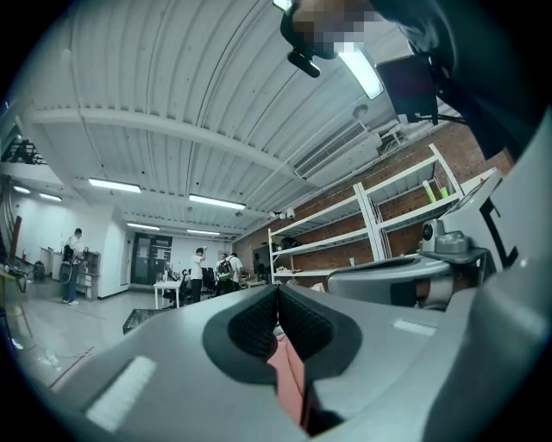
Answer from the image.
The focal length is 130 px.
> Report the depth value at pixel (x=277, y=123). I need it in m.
Approximately 1.512 metres.
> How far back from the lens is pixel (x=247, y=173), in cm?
Approximately 242.1 centimetres.
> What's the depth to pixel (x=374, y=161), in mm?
Somewhere near 1678 millimetres.
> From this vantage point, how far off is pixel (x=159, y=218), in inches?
147.9 inches or so.
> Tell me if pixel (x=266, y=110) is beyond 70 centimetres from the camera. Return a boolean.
true
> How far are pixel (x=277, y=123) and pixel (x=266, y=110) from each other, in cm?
My estimate is 24.2 centimetres.
